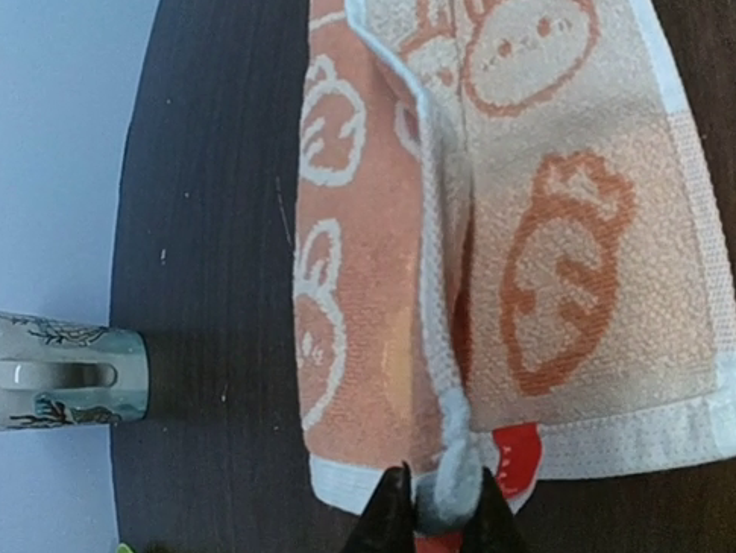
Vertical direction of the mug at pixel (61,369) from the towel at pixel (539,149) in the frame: down
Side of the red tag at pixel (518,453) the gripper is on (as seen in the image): left
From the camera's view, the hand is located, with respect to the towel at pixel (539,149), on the left.
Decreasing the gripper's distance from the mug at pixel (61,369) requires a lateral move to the left.
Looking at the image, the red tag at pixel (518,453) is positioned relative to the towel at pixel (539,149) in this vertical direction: down.
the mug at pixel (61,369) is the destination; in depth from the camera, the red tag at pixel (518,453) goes farther
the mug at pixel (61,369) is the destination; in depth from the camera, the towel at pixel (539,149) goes farther
